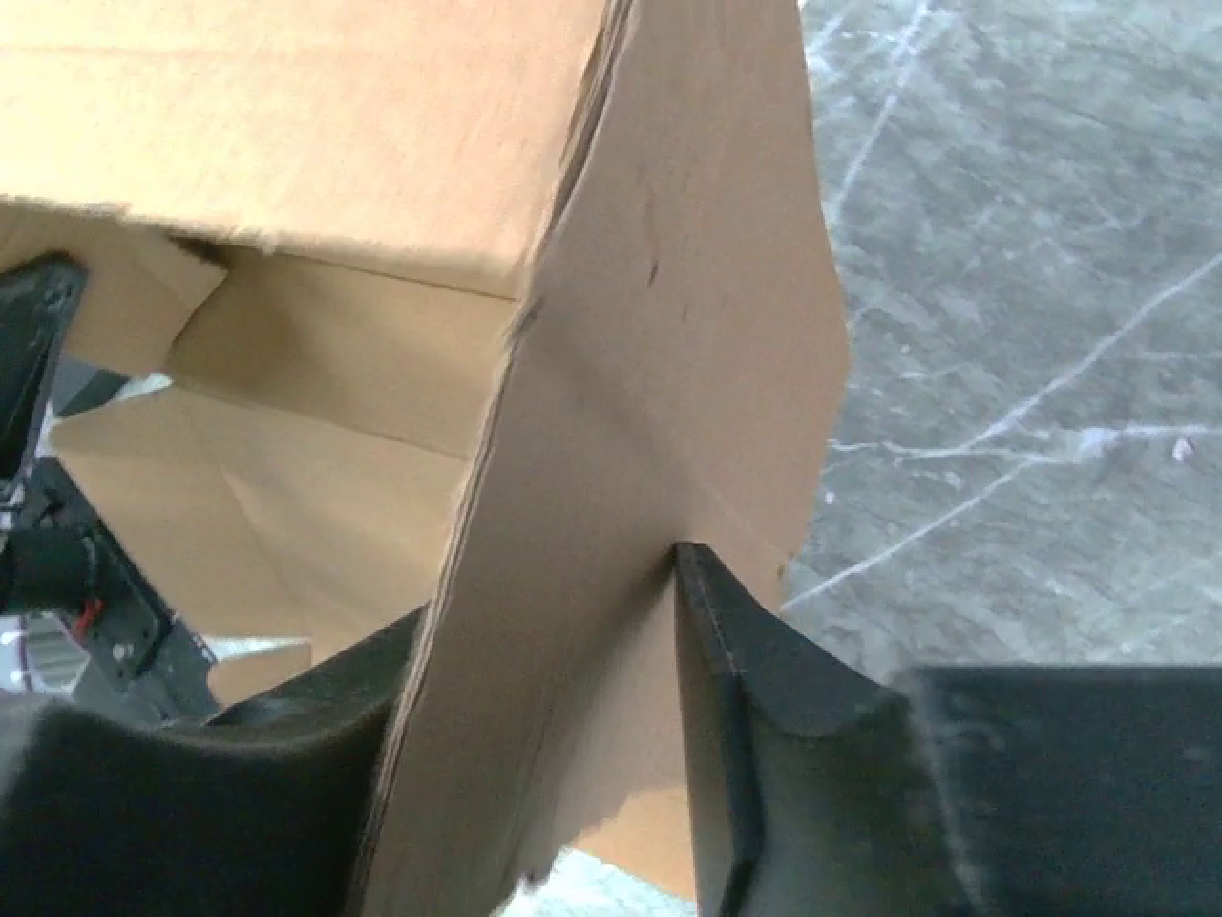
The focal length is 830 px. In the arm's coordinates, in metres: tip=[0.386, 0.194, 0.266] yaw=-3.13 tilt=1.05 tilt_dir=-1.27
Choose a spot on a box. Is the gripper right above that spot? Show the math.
Box: pixel (436, 220)
Where the gripper would land: (875, 552)
Error right in the image ≈ 0.009 m, ignoring height (the point only appears left of the landing spot because of the viewpoint)
Error up in the image ≈ 0.041 m
Image right, in the arm's axes = (cos(yaw), sin(yaw)) = (cos(-3.13), sin(-3.13)) = (-1.000, -0.012)
Image up, in the arm's axes = (-sin(yaw), cos(yaw)) = (0.012, -1.000)
Move = error right × image right + error up × image up = 0.009 × (-1.000, -0.012) + 0.041 × (0.012, -1.000) = (-0.009, -0.041) m
Goal = tip + move = (0.386, 0.194) + (-0.009, -0.041) = (0.377, 0.153) m
Length of the move = √((-0.009)² + (-0.041)²) = 0.042 m
Lined up (within 0.02 m)? 0.042 ≥ 0.02, so no
